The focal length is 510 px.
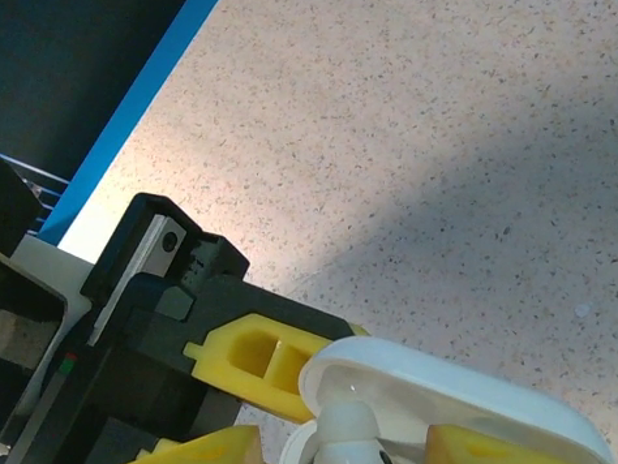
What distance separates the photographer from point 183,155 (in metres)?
0.500

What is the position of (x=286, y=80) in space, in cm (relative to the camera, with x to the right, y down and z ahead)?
(-1.9, -13.2, 45.3)

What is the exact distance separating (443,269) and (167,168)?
11.86 inches

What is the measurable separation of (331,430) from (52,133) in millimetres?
579

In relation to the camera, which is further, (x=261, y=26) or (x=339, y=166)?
(x=261, y=26)

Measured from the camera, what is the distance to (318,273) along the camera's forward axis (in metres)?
0.375

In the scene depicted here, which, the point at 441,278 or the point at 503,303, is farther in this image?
the point at 441,278

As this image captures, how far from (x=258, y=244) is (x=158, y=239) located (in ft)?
0.879

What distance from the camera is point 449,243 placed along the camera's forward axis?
12.87 inches

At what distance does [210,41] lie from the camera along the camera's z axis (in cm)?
53.1

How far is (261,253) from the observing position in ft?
1.344

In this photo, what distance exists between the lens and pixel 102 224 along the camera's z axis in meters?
0.537

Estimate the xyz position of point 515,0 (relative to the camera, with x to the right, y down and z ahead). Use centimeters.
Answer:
(14.3, -16.0, 35.3)

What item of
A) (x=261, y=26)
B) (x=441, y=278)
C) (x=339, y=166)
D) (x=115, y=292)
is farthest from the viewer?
(x=261, y=26)

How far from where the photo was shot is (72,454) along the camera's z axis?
0.120 metres

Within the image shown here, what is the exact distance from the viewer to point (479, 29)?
1.190 feet

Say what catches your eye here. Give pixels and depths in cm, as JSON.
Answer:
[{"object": "case", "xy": [466, 394], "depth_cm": 8.8}]
